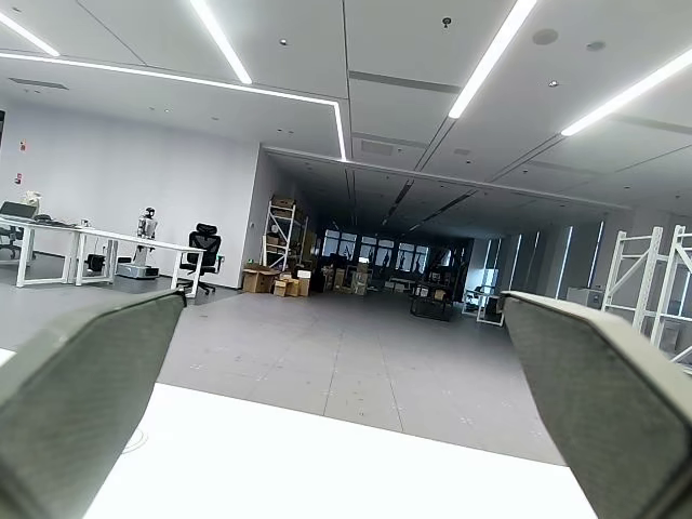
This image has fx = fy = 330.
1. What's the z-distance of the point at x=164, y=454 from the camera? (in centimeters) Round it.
It's about 34 cm away.
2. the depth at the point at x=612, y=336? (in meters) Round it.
It's about 0.06 m away.
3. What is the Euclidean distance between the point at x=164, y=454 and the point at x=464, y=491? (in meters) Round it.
Somewhere around 0.32 m.
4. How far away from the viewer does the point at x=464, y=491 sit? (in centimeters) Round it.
The point at x=464, y=491 sits about 36 cm away.
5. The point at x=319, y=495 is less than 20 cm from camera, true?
No
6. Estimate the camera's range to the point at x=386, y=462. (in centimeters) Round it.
39 cm from the camera.
